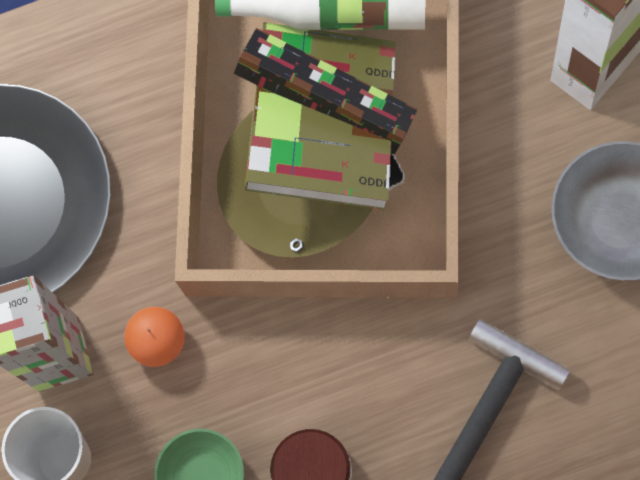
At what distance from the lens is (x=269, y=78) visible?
1677mm

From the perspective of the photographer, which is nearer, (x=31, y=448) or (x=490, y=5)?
(x=31, y=448)

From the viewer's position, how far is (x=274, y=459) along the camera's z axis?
1.651 meters

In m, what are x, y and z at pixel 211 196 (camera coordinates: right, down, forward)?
(-0.122, -0.049, 1.765)

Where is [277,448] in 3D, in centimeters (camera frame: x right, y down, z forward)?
(-4.5, 22.0, 165.6)

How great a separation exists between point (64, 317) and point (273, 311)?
0.756ft

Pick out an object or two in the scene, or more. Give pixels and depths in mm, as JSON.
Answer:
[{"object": "box", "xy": [40, 336], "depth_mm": 1535}, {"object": "hammer", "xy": [497, 391], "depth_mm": 1661}]

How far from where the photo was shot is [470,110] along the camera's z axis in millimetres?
1771

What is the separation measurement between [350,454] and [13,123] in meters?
0.541

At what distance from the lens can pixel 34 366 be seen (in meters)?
1.615

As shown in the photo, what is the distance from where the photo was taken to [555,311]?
1.705 metres

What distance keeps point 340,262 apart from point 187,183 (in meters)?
0.191

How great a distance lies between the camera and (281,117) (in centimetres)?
167.9

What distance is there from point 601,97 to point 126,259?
22.15 inches

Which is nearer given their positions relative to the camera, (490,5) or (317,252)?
(317,252)

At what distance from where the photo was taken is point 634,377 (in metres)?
1.680

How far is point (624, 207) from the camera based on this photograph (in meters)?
1.724
